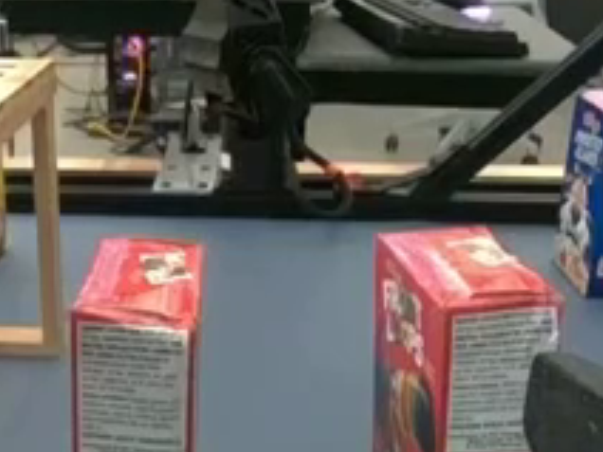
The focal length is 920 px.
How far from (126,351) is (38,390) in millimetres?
204

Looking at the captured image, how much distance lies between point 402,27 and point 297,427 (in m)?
0.789

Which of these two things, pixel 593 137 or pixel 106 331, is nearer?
pixel 106 331

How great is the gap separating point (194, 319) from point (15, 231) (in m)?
0.442

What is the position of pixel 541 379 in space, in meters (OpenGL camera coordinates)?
(0.026, -0.017, -0.111)

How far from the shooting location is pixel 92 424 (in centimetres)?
30.3

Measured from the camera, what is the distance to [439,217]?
778 mm

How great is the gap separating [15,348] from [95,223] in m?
0.238

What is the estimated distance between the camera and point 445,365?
12.70 inches

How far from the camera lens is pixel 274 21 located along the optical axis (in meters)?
0.712

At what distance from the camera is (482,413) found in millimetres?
330

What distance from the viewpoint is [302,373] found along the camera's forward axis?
0.515m

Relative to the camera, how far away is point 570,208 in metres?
0.668

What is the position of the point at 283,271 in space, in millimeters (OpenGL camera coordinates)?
(-16, -32, -657)

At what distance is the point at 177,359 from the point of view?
0.296 meters

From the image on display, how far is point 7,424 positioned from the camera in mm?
442

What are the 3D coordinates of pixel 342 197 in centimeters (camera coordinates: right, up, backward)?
(3.0, 2.3, -76.9)

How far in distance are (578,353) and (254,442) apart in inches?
8.45

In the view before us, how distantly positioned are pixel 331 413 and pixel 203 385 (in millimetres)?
71
